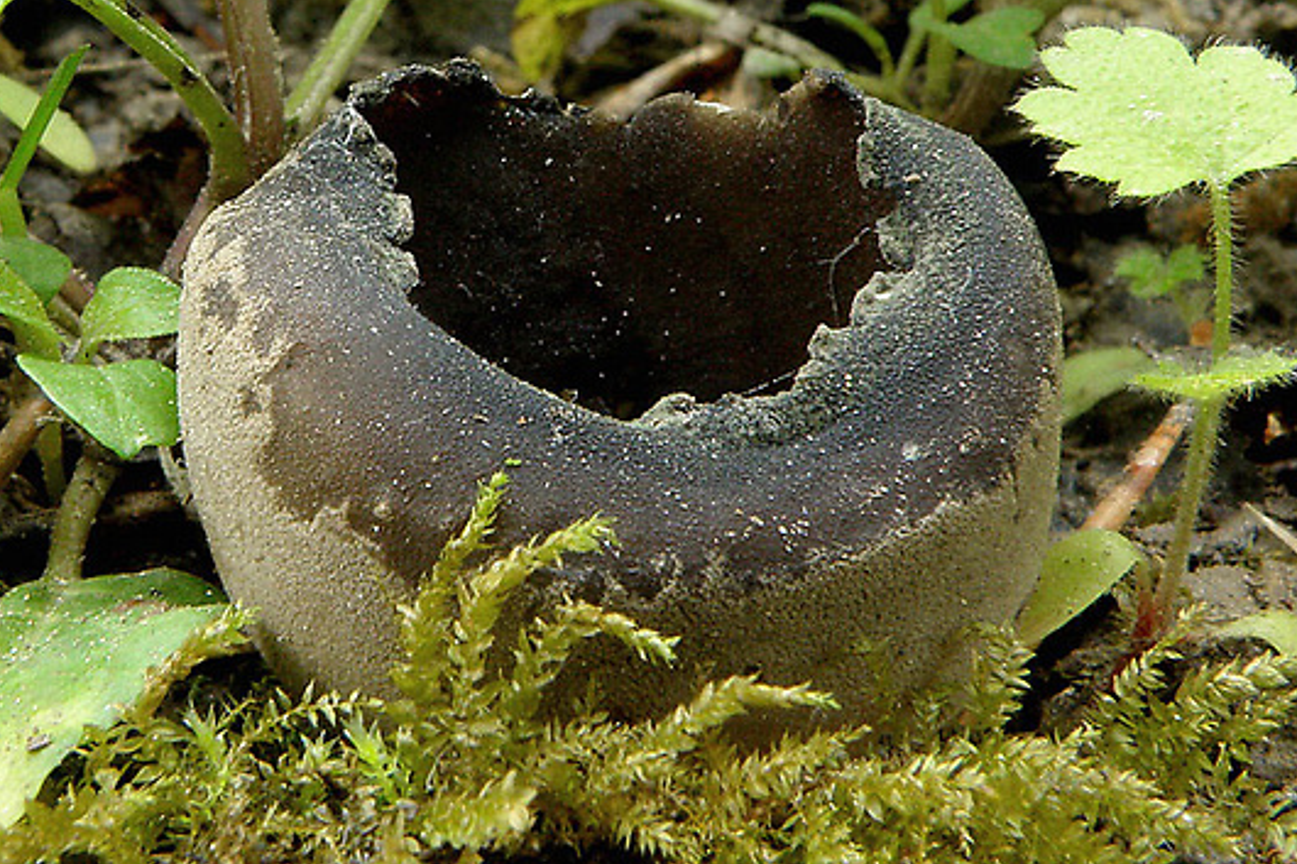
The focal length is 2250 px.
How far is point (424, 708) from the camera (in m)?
0.097
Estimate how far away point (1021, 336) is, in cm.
10.4
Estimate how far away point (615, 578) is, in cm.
9.4
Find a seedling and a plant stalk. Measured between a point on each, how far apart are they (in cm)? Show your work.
Seedling: pixel (1173, 150), depth ≈ 10.4 cm
Plant stalk: pixel (1207, 409), depth ≈ 10.8 cm
Difference across the image ≈ 1.2 cm
Depth difference = 10.8 - 10.4 = 0.4 cm
Straight-line distance = √(difference across the image² + depth difference²) = √(1.2² + 0.4²) = 1.3 cm
